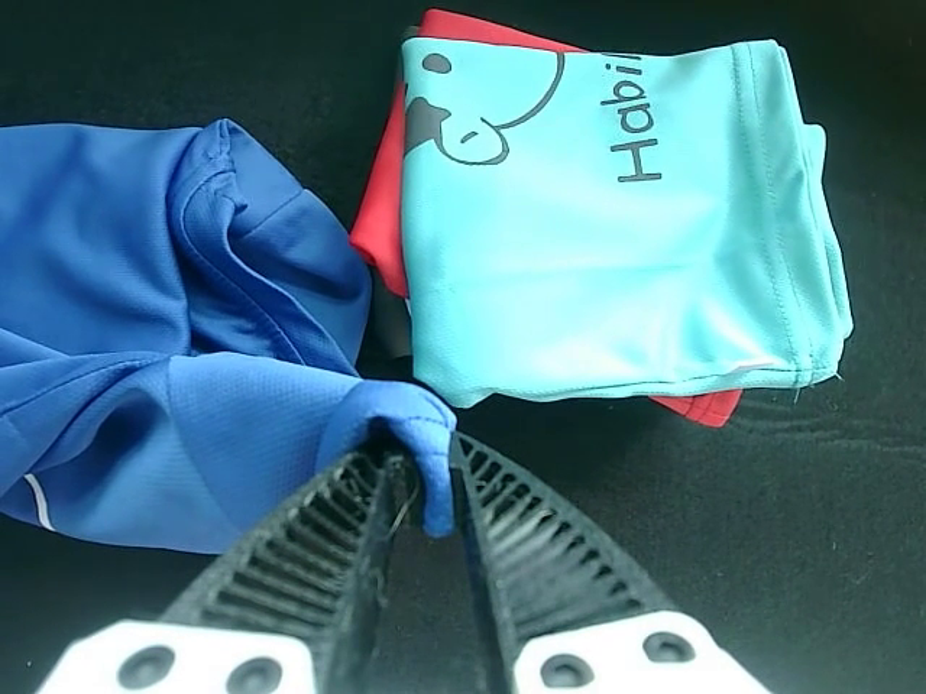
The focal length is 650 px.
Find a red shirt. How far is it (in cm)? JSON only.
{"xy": [376, 232], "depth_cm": 24.2}
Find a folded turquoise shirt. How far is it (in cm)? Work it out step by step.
Position in the image: (606, 216)
Endpoints: (403, 224), (825, 204)
Span in pixels = sqrt((825 - 403)^2 + (224 - 204)^2) = 422 px
True span: about 16.5 cm
Distance from the camera = focal length * true span / span in pixels = 650 * 16.5 / 422 = 25.4 cm
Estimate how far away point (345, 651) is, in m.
0.084
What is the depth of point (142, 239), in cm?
22.7
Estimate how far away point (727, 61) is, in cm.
27.6
